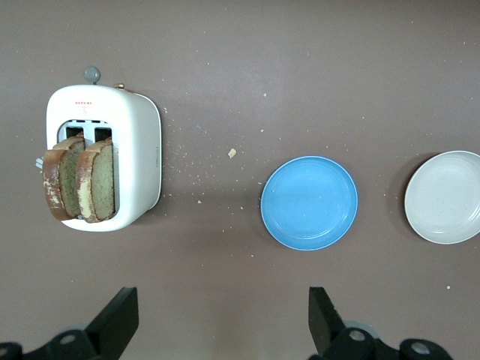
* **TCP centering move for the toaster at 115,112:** left by 17 cm, then up by 14 cm
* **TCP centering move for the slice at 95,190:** left by 18 cm, then up by 3 cm
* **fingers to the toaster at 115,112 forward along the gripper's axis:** 27 cm
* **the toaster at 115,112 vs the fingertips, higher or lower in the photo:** higher
